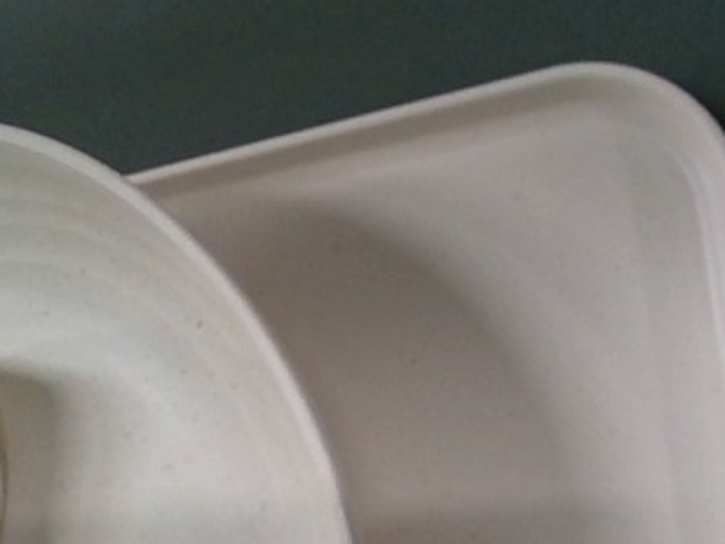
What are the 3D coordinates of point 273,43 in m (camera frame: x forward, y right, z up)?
(0.243, -0.023, 0.059)

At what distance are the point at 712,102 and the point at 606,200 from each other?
3.1 cm

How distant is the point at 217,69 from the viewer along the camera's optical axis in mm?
249

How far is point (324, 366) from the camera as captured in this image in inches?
8.82

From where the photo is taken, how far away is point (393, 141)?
0.23 metres

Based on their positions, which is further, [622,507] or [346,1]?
[346,1]

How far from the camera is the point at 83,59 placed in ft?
0.88

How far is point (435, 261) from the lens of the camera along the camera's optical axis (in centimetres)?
21.7

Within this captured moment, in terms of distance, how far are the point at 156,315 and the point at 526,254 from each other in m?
0.08

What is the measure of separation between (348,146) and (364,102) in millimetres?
12

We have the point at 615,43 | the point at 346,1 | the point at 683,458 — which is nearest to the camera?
the point at 683,458

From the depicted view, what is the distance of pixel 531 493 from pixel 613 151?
79mm

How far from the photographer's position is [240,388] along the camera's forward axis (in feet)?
0.56

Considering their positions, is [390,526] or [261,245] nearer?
[390,526]

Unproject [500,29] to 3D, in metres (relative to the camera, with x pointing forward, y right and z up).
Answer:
(0.219, 0.033, 0.057)

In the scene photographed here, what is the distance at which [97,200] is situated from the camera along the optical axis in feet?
0.55

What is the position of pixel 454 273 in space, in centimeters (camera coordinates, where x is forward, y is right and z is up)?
(21.4, 2.2, -0.1)

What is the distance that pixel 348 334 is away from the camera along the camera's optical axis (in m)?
0.22

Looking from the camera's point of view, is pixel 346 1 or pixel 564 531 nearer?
pixel 564 531

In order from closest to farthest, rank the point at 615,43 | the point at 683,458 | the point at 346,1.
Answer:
1. the point at 683,458
2. the point at 615,43
3. the point at 346,1

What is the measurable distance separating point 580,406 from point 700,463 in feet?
0.09

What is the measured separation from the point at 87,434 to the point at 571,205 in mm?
116

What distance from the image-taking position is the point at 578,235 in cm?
20.3
